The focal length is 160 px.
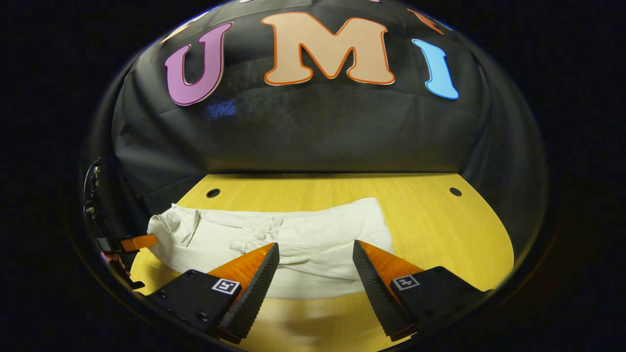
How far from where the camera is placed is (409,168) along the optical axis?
0.500 meters

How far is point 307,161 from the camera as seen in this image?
1.552 ft

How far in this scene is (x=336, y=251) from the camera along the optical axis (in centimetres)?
25.4

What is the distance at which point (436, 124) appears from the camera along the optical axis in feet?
1.246

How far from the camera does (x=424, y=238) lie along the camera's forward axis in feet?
0.908

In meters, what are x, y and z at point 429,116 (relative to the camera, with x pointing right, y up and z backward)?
(0.369, 0.230, -0.362)

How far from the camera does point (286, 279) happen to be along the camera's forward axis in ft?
0.677

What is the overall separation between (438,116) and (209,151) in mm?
766

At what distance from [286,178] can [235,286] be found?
458 millimetres

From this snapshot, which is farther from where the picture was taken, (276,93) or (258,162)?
(258,162)

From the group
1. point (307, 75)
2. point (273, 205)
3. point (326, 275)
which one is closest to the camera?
point (326, 275)

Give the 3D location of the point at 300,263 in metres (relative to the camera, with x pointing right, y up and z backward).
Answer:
(-0.022, -0.159, -0.228)

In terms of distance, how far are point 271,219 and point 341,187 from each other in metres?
0.242

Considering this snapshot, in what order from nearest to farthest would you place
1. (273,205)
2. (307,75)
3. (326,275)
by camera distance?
1. (326,275)
2. (307,75)
3. (273,205)

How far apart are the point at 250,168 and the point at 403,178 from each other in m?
0.541

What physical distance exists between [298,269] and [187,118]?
0.533 meters

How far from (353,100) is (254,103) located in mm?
253

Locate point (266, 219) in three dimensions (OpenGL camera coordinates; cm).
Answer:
(-10.7, -10.2, -33.7)

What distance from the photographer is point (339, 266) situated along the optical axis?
22.8 cm

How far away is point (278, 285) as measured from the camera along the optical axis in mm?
195

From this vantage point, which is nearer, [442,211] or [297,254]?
[297,254]

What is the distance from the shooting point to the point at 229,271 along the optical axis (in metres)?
0.088
